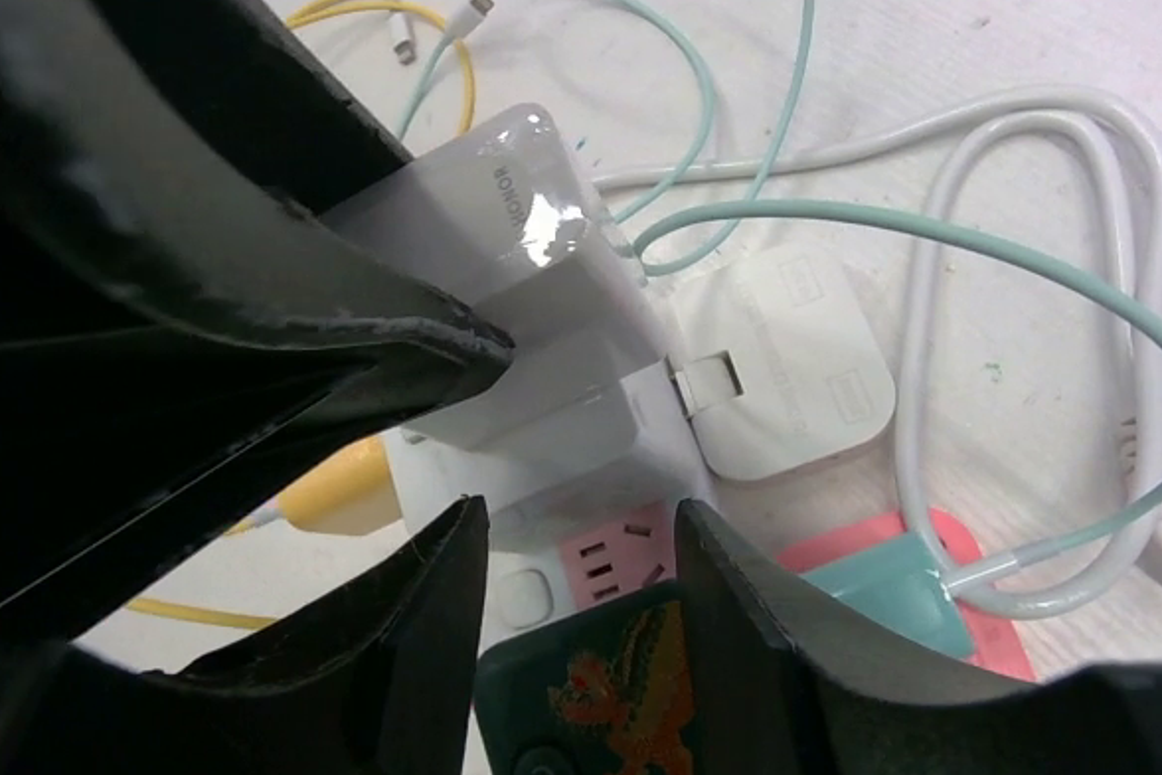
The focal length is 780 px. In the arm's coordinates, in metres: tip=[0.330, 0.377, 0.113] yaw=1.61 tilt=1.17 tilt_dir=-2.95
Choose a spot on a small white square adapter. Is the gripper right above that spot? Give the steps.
Small white square adapter: at (578, 441)
Spot straight below the gripper: (579, 519)
Gap right in the picture ≈ -0.005 m
Gap up in the picture ≈ 0.019 m
Picture right, in the arm's axes = (cos(yaw), sin(yaw)) = (cos(1.61), sin(1.61)) = (-0.039, 0.999)
Picture up, in the arm's axes = (-sin(yaw), cos(yaw)) = (-0.999, -0.039)
Move = gap right · picture right + gap up · picture up = -0.005 · (-0.039, 0.999) + 0.019 · (-0.999, -0.039) = (-0.019, -0.006) m
Target = tip + move = (0.330, 0.377) + (-0.019, -0.006) = (0.311, 0.371) m
Distance to move = √((-0.019)² + (-0.006)²) = 0.01992 m
Lined up (within 0.02 m)? 0.01992 < 0.02, so yes
